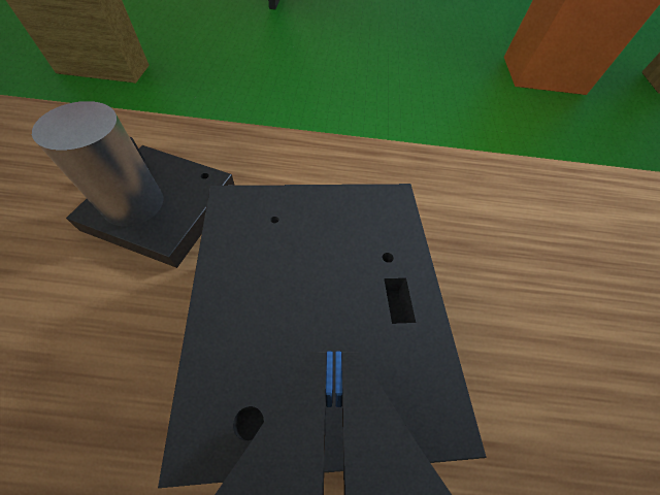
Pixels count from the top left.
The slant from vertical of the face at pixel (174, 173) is 90°.
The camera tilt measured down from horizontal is 58°.
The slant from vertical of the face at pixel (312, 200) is 90°.
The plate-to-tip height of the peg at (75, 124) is 70 mm.
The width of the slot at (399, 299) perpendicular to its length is 11 mm.
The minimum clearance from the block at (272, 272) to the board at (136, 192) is 33 mm.
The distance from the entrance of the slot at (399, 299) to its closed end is 15 mm.
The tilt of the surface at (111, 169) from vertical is 0°.
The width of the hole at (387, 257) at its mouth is 6 mm.
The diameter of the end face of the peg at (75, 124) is 43 mm.
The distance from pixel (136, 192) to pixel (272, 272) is 129 mm.
